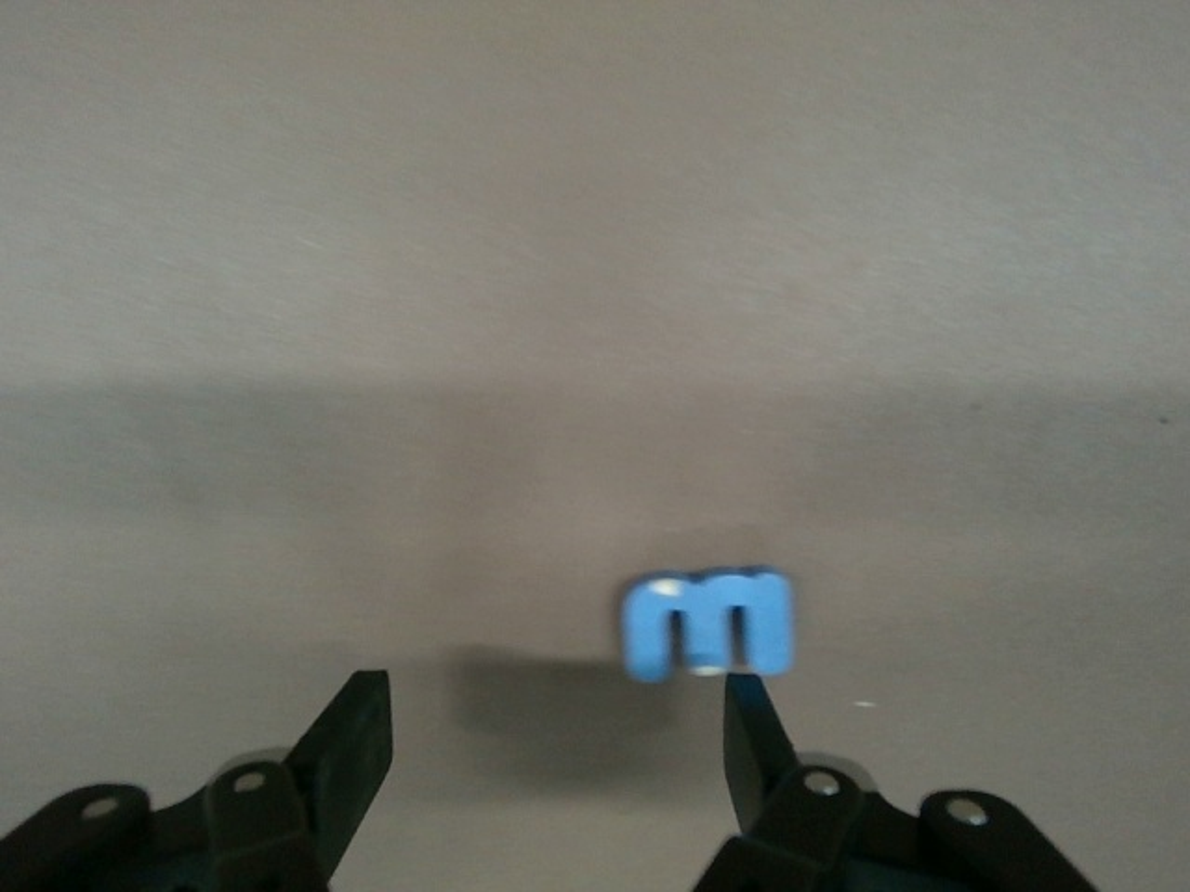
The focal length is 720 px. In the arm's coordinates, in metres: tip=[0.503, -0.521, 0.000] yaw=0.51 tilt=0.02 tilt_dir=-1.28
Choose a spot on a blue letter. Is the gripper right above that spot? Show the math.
Blue letter: at (709, 625)
Where the gripper would land: (557, 712)
Error right in the picture: about 0.034 m
Error up in the picture: about 0.024 m
Picture right, in the arm's axes = (cos(yaw), sin(yaw)) = (cos(0.51), sin(0.51)) = (0.873, 0.488)
Picture up, in the arm's axes = (-sin(yaw), cos(yaw)) = (-0.488, 0.873)
Move = error right * picture right + error up * picture up = 0.034 * (0.873, 0.488) + 0.024 * (-0.488, 0.873) = (0.018, 0.038) m
New position = tip + move = (0.503, -0.521) + (0.018, 0.038) = (0.521, -0.483) m
Length of the move = sqrt(0.018^2 + 0.038^2) = 0.042 m
Lined up (within 0.02 m)? 0.042 >= 0.02, so no
